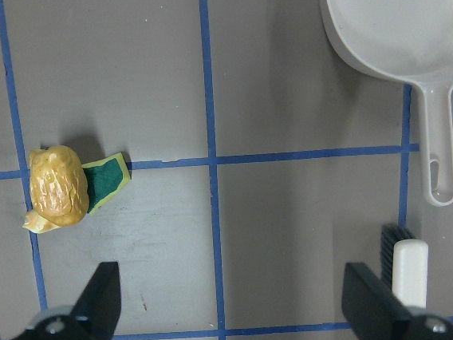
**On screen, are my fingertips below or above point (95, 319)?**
above

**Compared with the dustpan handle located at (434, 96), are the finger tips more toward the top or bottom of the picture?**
bottom

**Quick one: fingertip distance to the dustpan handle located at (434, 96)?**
about 0.340 m

